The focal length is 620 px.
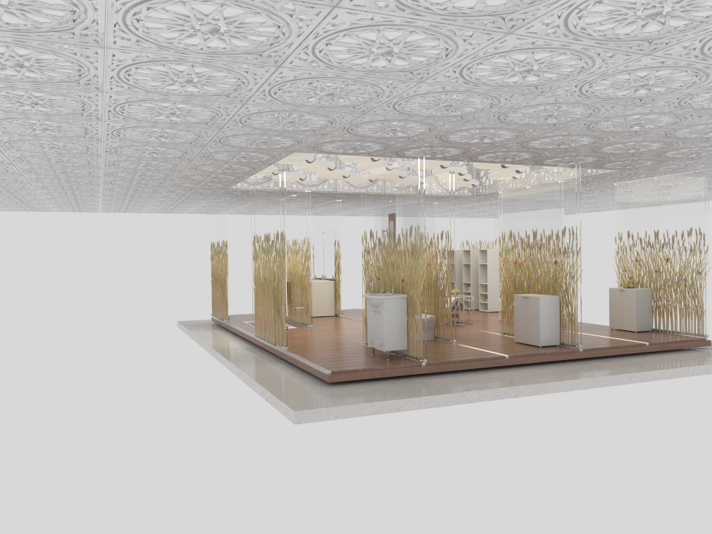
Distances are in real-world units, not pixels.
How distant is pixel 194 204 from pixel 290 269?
523 centimetres

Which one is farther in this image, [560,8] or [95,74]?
[95,74]

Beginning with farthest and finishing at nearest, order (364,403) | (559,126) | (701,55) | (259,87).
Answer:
(559,126) > (364,403) > (259,87) > (701,55)

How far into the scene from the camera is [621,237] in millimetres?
11044

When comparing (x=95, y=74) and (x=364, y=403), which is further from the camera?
(x=364, y=403)

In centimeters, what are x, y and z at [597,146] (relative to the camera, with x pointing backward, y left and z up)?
(-842, -330, 165)

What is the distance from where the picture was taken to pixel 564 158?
9.42 meters

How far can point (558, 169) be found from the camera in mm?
8903

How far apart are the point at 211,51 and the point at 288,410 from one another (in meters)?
3.49

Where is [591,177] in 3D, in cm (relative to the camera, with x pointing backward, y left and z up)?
(-1183, -451, 171)

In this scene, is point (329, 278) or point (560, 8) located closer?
point (560, 8)

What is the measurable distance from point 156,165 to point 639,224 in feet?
26.6

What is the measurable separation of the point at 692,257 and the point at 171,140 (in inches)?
315

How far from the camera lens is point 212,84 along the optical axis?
5216 mm

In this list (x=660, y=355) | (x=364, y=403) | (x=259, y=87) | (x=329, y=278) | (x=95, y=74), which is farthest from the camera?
(x=329, y=278)

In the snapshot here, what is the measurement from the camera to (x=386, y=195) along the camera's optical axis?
8.43 m

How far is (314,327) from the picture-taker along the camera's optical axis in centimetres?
1179

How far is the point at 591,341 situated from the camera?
9327 mm

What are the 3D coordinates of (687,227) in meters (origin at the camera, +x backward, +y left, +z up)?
(-9.81, -5.27, 0.63)

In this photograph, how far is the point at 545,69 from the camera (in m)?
4.88

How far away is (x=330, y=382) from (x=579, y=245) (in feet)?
13.4

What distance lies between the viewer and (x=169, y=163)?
30.7ft

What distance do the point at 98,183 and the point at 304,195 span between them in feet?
12.8
